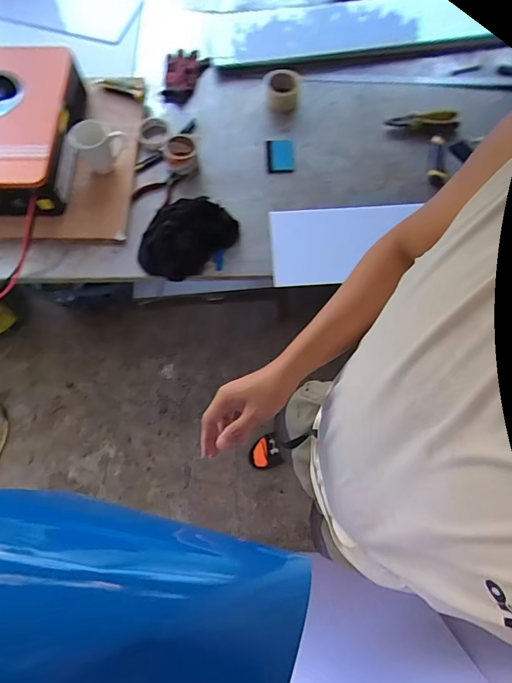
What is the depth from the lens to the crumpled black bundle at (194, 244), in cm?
98.0
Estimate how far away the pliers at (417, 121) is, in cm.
111.7
